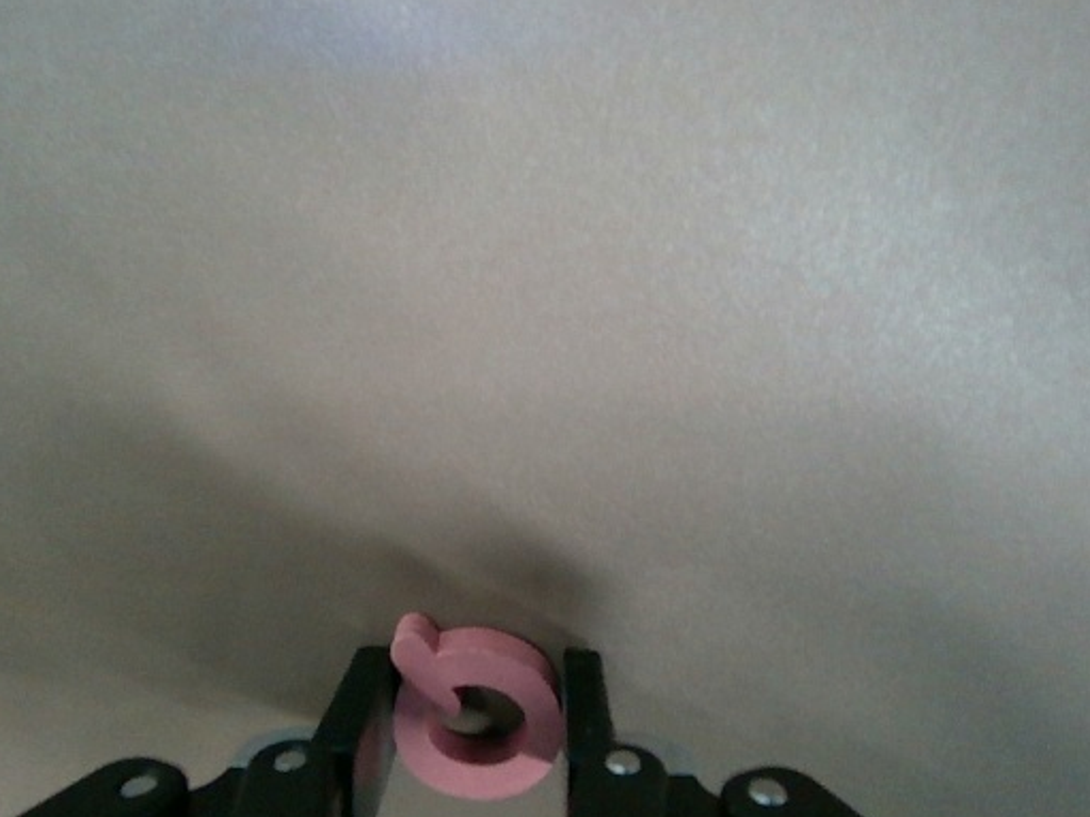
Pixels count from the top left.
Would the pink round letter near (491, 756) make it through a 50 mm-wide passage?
Yes.

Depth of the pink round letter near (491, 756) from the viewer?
14.7 cm.

